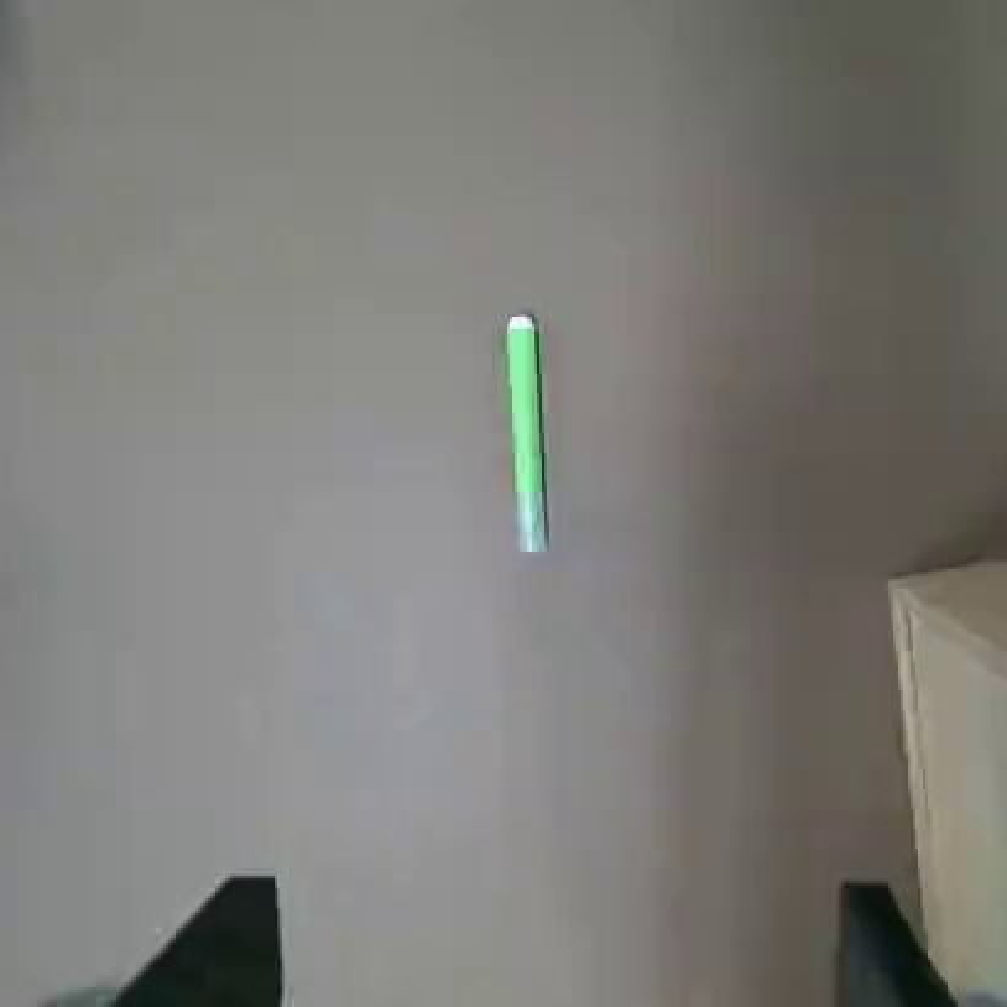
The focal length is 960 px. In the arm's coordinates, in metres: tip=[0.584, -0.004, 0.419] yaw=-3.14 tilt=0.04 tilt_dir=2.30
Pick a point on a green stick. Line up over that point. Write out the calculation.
Green stick: pixel (525, 434)
Spot straight below the gripper: (593, 559)
Offset right in the image ~ -0.038 m
Offset up in the image ~ 0.073 m
Image right, in the arm's axes = (cos(yaw), sin(yaw)) = (cos(-3.14), sin(-3.14)) = (-1.000, -0.002)
Image up, in the arm's axes = (-sin(yaw), cos(yaw)) = (0.002, -1.000)
Move = offset right * image right + offset up * image up = -0.038 * (-1.000, -0.002) + 0.073 * (0.002, -1.000) = (0.038, -0.073) m
Target = tip + move = (0.584, -0.004) + (0.038, -0.073) = (0.622, -0.077) m
Length of the move = sqrt(0.038**2 + (-0.073)**2) = 0.082 m
Lined up before the move (within 0.02 m)? 0.082 >= 0.02, so no
